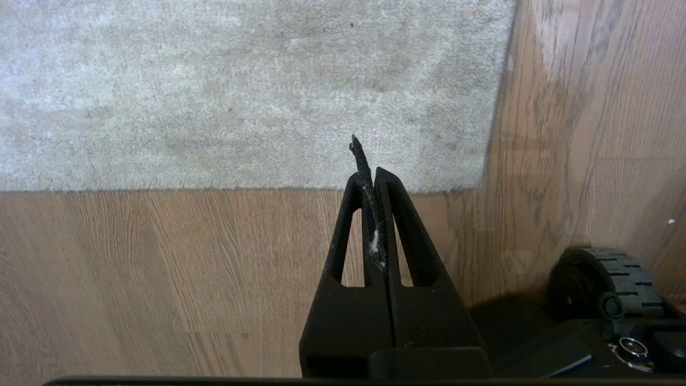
**Question:** At what distance from the camera does point <107, 16> appear? Reply in plain English.
**Answer:** About 15.5 inches from the camera.

**Question:** Estimate how far point <648, 119> lies from point <626, 72> in the physical scene. Reply in plain English.
**Answer:** I'd say 2.8 inches.

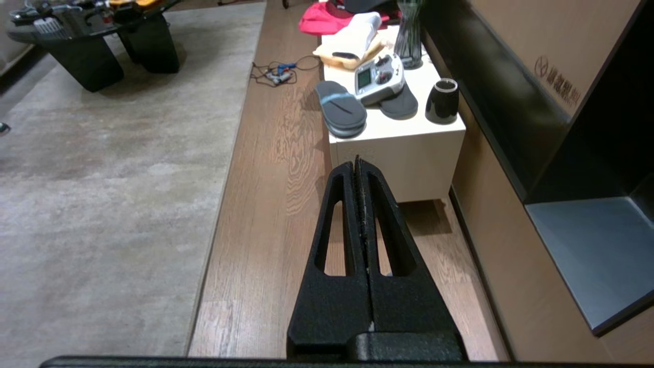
**Question:** At what distance from the camera does point <401, 152> appear? Reply in plain English.
**Answer:** About 37.3 inches from the camera.

**Question:** Estimate how far point <281, 45> lies from point <630, 274> in the physical scene. Reply in plain English.
**Answer:** I'd say 81.8 inches.

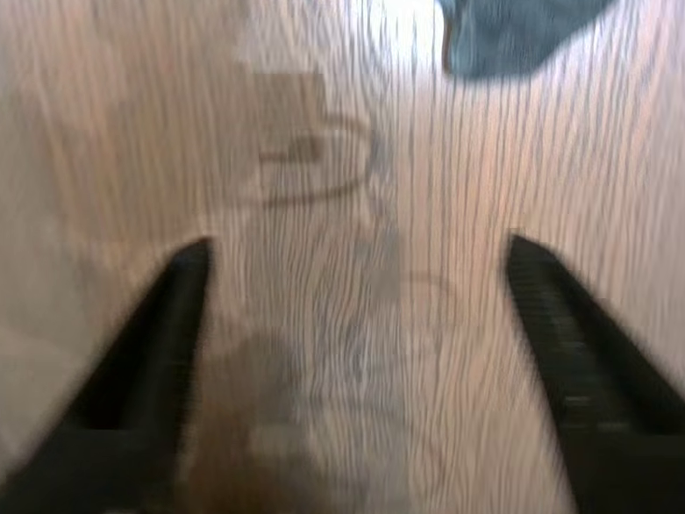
**Question:** At what distance from the camera does point <559, 121> appear? Reply in plain English.
**Answer:** About 15.0 inches from the camera.

**Question:** Estimate how far point <467, 185> lies from point <216, 113> in the physical scene. Reply in plain English.
**Answer:** I'd say 7.0 inches.

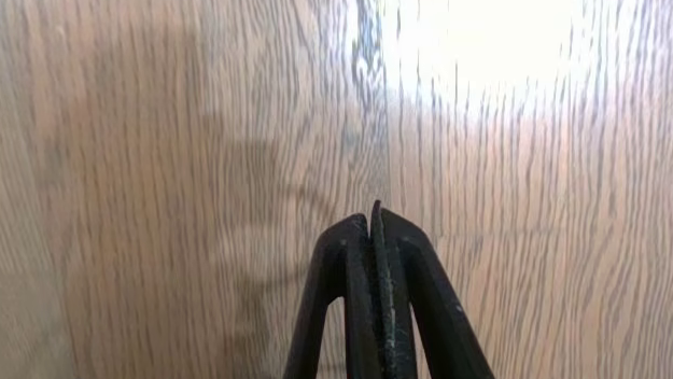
**Question:** At what distance from the camera does point <591, 154> appear? Reply in plain English.
**Answer:** About 19.4 inches from the camera.

**Question:** Estimate how far point <50, 87> lies from point <33, 364> in the physical scene. Reply in plain English.
**Answer:** I'd say 8.2 inches.

